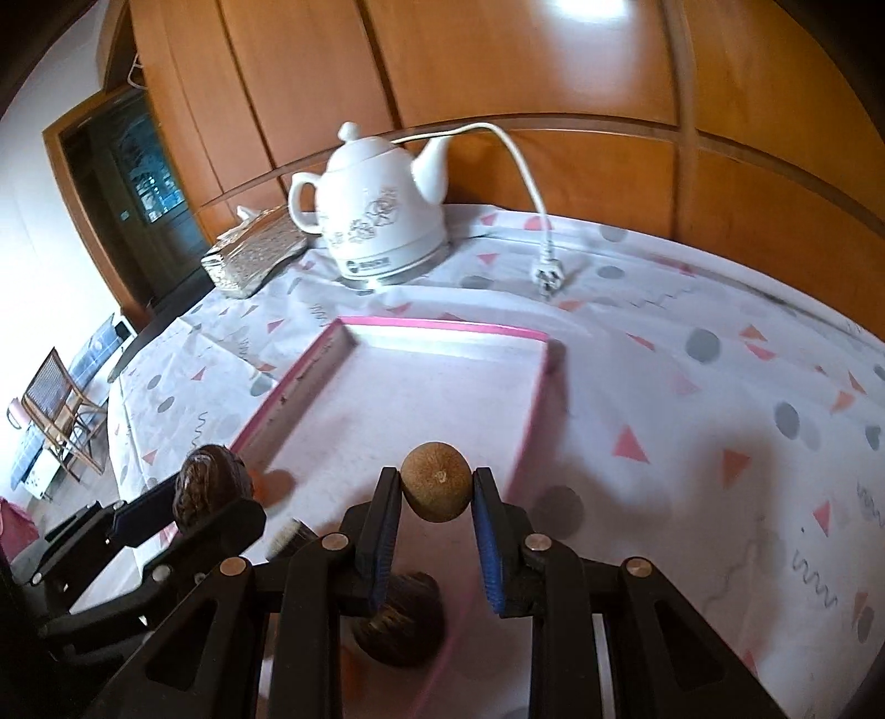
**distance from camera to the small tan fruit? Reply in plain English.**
The camera is 11 cm from the small tan fruit.

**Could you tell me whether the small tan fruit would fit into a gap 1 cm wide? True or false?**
false

